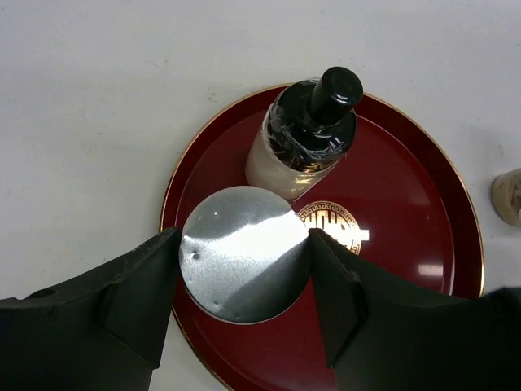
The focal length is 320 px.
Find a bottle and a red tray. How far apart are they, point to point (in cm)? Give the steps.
Bottle: pixel (308, 129), depth ≈ 19.4 cm
Red tray: pixel (396, 195), depth ≈ 32.6 cm
Gap across the image ≈ 12.0 cm
Depth gap = 32.6 - 19.4 = 13.2 cm
Straight-line distance = sqrt(gap across the image^2 + depth gap^2) = sqrt(12.0^2 + 13.2^2) = 17.8 cm
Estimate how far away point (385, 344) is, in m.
0.061
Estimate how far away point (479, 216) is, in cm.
34.3
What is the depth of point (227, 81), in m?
0.326
